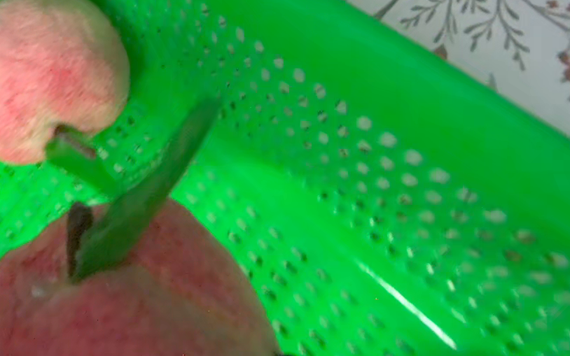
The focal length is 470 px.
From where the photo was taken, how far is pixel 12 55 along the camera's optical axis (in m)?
0.14

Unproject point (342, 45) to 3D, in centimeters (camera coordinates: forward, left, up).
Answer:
(13.2, -1.4, 3.3)

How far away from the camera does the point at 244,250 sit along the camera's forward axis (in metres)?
0.21

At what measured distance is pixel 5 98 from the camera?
14.3cm

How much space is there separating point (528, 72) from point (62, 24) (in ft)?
0.63

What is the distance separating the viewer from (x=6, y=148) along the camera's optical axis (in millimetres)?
158

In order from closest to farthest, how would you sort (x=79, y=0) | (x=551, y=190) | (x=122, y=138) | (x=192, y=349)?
(x=192, y=349) < (x=551, y=190) < (x=79, y=0) < (x=122, y=138)

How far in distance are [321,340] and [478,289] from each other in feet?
0.19

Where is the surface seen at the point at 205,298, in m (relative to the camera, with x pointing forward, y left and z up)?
(0.085, 0.014, -0.020)

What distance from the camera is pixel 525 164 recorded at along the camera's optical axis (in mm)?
129

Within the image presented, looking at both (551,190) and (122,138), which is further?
(122,138)

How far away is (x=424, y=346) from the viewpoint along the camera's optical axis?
206 mm

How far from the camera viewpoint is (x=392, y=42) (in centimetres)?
12.8

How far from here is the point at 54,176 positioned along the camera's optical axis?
0.679 ft

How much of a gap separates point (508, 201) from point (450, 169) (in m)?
0.01

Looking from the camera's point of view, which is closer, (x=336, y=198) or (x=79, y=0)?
(x=79, y=0)

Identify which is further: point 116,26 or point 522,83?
point 522,83

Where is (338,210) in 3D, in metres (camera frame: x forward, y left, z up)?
(0.200, -0.017, -0.011)

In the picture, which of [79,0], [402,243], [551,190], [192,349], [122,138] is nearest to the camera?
[192,349]

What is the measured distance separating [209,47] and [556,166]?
0.10 m

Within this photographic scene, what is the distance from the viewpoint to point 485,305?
187 mm

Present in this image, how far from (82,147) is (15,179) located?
0.06 metres

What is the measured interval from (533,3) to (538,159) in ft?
0.45
